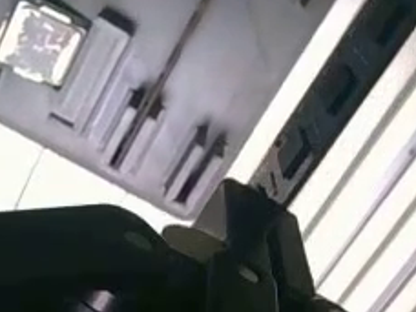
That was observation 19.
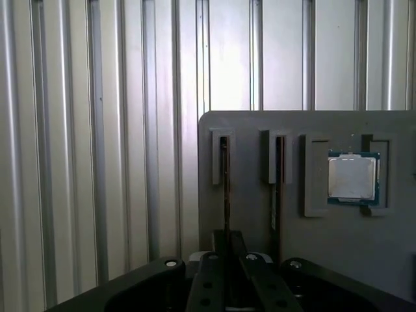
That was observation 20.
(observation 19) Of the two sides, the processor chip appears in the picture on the left.
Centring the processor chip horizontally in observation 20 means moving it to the left.
